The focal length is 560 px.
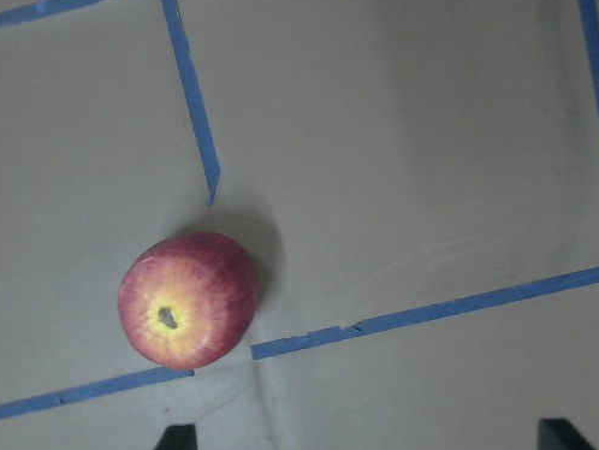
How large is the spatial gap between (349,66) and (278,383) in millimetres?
204

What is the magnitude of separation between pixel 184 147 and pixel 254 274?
9.1cm

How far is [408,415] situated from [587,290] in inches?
5.43

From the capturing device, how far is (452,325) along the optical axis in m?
0.350

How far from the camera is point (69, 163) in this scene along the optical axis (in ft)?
1.165

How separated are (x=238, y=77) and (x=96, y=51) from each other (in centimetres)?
8.8

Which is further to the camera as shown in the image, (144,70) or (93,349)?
(93,349)

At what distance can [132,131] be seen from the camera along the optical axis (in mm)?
350

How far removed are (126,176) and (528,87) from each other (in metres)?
0.251

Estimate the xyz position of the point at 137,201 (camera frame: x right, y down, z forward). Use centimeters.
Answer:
(-10.1, -1.5, 35.5)

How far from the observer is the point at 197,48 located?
0.342 m

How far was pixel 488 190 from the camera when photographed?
13.34 inches

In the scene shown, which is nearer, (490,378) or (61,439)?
(490,378)

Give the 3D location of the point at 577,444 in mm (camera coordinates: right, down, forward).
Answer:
(64, 50, 125)

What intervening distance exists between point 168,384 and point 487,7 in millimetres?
307

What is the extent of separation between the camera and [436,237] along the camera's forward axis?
1.129ft

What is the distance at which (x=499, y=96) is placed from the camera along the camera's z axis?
333 mm

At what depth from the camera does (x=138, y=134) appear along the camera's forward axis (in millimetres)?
350

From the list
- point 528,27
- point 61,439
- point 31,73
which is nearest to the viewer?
point 528,27

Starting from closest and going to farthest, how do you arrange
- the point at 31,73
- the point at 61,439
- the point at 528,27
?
the point at 528,27 → the point at 31,73 → the point at 61,439

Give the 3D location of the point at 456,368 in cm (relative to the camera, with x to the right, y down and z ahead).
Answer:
(10.0, 9.2, 35.2)

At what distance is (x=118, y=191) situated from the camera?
0.355 metres
